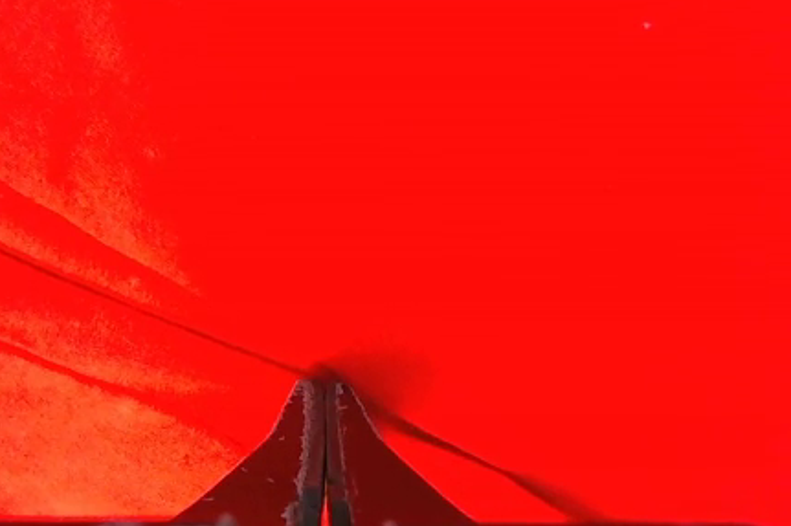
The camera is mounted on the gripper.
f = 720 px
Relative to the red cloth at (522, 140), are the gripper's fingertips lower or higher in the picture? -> lower
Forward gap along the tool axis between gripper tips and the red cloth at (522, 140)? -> about 2.6 cm
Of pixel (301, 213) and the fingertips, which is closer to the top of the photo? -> pixel (301, 213)
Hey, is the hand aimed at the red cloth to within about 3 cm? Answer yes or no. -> no
